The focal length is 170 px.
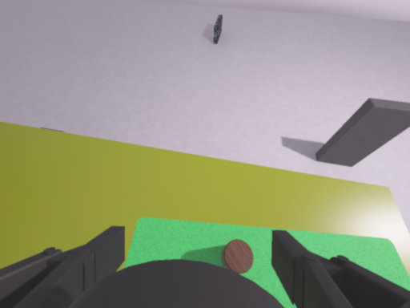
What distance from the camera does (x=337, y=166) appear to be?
144.6cm

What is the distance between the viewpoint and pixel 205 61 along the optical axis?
237.4 cm

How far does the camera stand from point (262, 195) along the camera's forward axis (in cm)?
31.6

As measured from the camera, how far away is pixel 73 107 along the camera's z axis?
1.832 m

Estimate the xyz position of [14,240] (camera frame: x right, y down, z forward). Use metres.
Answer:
(-0.303, 0.137, 0.272)

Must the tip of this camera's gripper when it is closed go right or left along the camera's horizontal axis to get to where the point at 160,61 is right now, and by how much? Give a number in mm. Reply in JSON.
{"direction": "left", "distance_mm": 609}

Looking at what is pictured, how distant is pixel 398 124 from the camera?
1.038 meters

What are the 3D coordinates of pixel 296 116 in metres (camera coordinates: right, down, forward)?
(0.950, -0.386, 1.776)

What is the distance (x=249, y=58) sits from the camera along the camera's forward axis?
7.970ft

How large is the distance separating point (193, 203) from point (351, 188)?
0.297 meters

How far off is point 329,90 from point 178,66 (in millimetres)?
1883

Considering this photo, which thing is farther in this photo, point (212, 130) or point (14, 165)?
point (212, 130)

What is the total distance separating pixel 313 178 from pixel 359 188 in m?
0.082

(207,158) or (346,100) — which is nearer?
(207,158)

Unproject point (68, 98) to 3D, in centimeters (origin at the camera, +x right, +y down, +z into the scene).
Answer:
(-152.3, -61.2, 191.2)

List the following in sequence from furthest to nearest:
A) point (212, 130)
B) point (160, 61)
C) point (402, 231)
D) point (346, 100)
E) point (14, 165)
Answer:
point (160, 61), point (346, 100), point (212, 130), point (14, 165), point (402, 231)

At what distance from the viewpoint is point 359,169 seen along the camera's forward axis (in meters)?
1.434

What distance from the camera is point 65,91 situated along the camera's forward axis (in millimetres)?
1983

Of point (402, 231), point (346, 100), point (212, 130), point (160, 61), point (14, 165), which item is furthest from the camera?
point (160, 61)

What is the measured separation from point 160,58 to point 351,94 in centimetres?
245.0

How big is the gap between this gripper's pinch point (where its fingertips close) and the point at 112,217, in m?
0.237

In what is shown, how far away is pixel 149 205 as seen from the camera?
304 mm

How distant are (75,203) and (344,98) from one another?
254.7 cm

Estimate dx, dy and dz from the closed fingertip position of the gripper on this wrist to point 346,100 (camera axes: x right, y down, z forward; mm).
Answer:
(1592, -660, 1806)

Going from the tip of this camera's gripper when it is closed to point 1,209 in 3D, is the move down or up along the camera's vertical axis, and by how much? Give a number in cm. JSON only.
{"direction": "down", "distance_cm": 3.5}

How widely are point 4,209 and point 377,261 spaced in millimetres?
613

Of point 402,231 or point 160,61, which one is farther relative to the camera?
point 160,61
